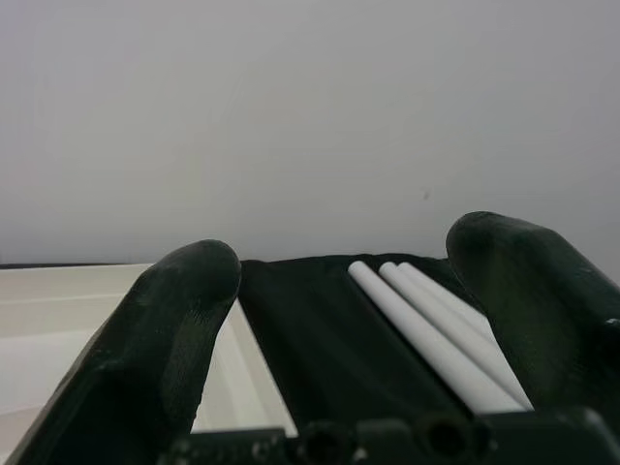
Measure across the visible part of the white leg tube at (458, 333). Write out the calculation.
Real size ≈ 2.8 cm
Endpoints: (452, 341), (468, 324)
Size in the image = √((468 - 452)² + (341 - 324)²) = 23 px
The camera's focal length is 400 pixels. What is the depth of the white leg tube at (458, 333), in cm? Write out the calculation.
Distance = focal length × real size / size in the image = 400 × 2.8 / 23 = 48.7 cm
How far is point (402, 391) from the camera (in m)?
0.393
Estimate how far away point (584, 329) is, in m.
0.060
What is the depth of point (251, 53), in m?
0.466
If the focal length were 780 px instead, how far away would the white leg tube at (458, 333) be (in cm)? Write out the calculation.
Distance = focal length × real size / size in the image = 780 × 2.8 / 23 = 95.0 cm
